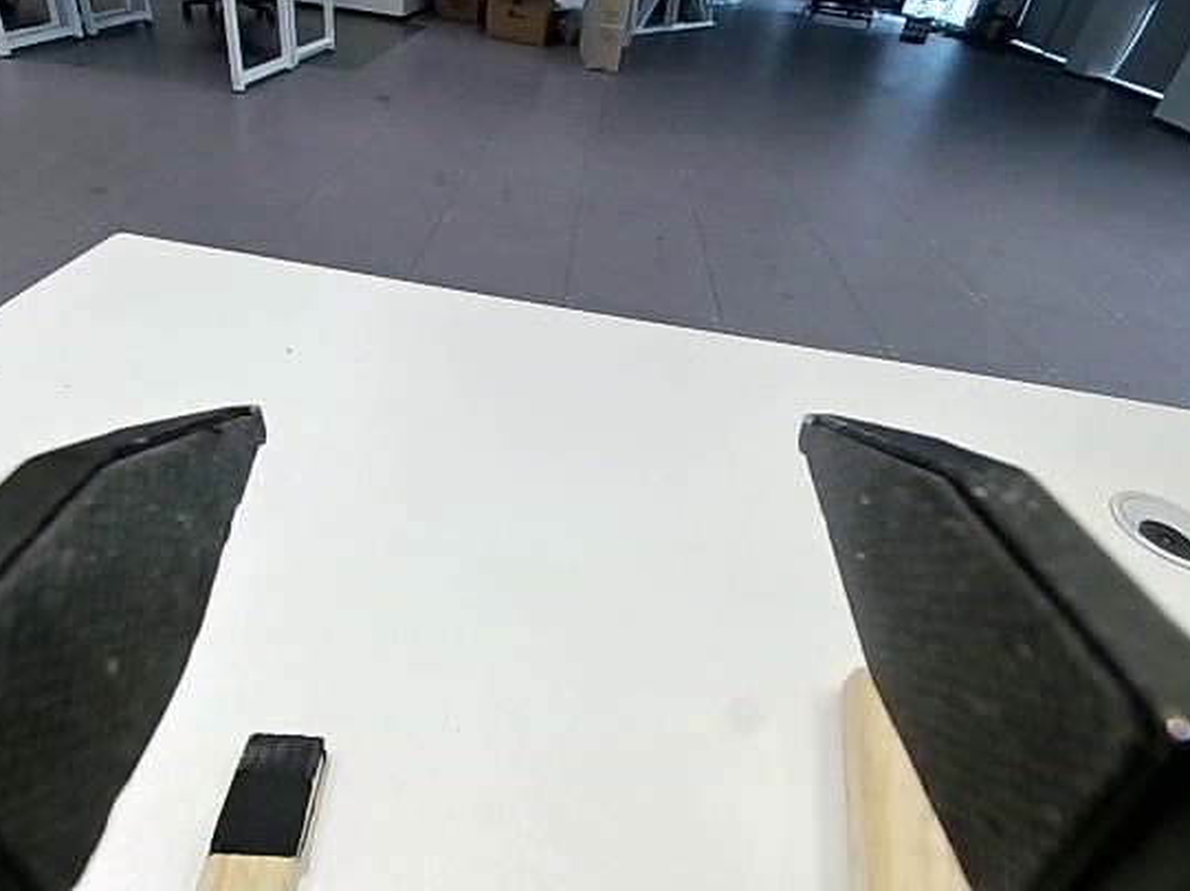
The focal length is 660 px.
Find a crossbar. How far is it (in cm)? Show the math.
Position in the image: (267, 801)
Opposite edges: (222, 805), (310, 825)
Size in the image = sqrt((310 - 222)^2 + (825 - 805)^2) = 90 px
Actual size: about 2.7 cm
Depth = focal length * actual size / size in the image = 660 * 2.7 / 90 = 19.8 cm
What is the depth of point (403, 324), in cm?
44.4
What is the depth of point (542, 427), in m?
0.377
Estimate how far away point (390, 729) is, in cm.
23.5
